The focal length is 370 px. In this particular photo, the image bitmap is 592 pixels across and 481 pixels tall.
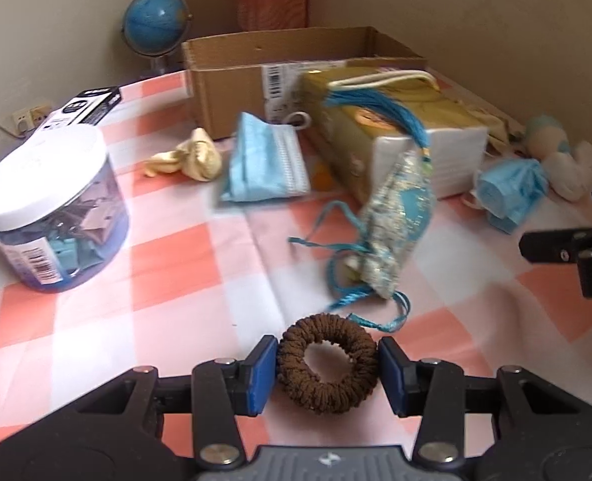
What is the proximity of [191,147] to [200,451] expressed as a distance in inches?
9.50

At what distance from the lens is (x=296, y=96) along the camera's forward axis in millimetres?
315

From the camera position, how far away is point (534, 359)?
160 millimetres

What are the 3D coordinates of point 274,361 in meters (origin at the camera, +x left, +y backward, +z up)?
(0.009, -0.138, -0.046)

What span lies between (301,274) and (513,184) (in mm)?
161

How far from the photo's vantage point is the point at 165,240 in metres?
0.238

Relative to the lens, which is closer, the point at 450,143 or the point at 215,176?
the point at 450,143

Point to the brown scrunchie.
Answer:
[327,370]

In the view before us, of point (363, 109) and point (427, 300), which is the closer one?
point (427, 300)

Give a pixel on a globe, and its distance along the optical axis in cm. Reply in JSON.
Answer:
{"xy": [156, 23], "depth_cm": 89.6}

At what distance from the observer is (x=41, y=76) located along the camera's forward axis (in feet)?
3.234

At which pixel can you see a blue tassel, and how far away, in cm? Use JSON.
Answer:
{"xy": [383, 108], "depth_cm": 22.6}

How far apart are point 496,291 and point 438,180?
89 mm

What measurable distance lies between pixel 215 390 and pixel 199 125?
0.937 ft

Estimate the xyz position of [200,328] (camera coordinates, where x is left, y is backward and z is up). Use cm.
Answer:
(5.0, -18.7, -4.5)

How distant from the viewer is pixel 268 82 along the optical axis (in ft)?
0.979

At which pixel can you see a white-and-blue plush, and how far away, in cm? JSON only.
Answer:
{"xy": [558, 153], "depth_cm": 25.1}

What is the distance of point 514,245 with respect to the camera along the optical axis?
8.76 inches

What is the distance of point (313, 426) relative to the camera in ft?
0.477

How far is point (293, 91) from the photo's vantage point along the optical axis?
31.0 centimetres
